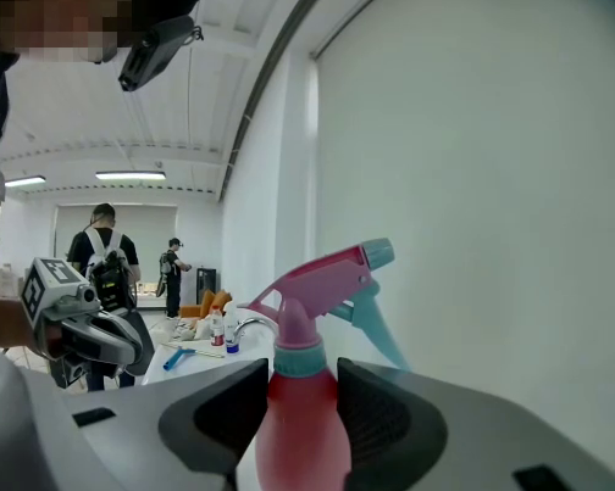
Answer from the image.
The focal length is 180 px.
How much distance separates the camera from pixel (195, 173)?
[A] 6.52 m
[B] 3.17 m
[B]
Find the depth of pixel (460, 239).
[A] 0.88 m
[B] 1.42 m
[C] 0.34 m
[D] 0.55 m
[C]
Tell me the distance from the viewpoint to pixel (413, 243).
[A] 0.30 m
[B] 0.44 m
[B]
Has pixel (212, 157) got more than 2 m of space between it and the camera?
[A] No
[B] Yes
[B]
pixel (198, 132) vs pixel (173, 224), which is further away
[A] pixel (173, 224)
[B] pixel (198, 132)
[A]
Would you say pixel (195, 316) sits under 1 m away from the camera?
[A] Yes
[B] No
[B]
